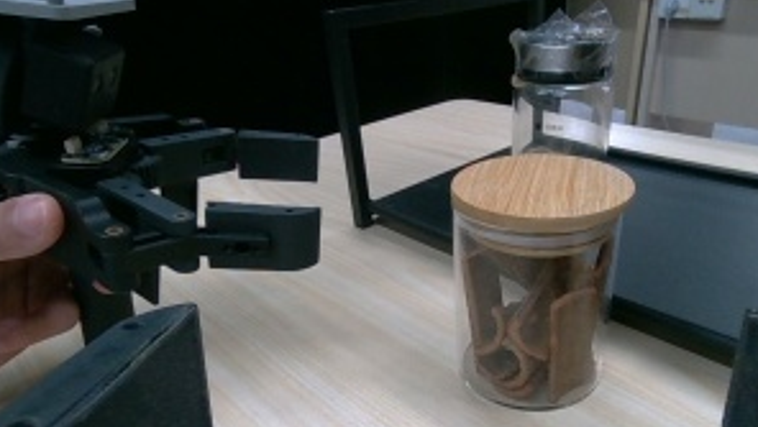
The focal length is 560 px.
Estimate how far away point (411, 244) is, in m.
0.366
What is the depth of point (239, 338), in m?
0.288
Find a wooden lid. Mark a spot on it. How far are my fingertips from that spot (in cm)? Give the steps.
Where the fingertips would meet: pixel (455, 319), depth: about 11.2 cm
Wooden lid: pixel (526, 193), depth: about 20.3 cm
Ahead = object depth - fingertip depth = 20.3 - 11.2 = 9.1 cm
Right of the fingertips: about 3.3 cm
Down from the fingertips: about -4.1 cm
Straight-line distance = sqrt(ahead^2 + right^2 + down^2) = sqrt(9.1^2 + 3.3^2 + (-4.1)^2) = 10.5 cm
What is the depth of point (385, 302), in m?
0.308
